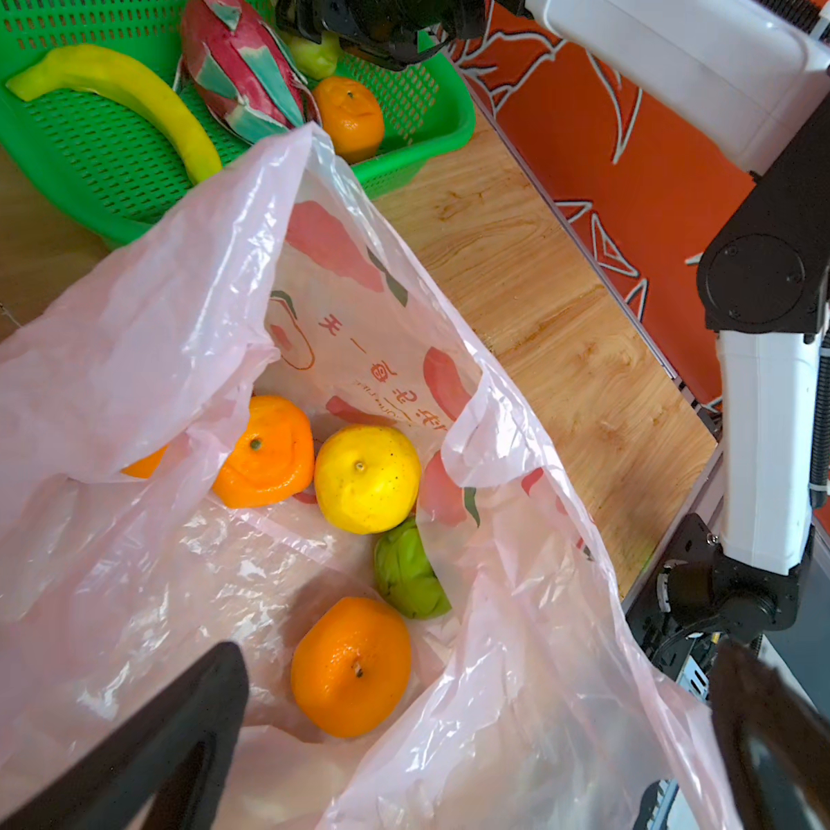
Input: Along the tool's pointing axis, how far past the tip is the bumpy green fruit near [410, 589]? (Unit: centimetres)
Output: Around 16.9 cm to go.
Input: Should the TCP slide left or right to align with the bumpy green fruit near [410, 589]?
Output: Pretty sure it's left.
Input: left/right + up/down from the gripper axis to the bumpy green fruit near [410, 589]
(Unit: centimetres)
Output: Move the gripper 4.0 cm to the left and 16.4 cm down.
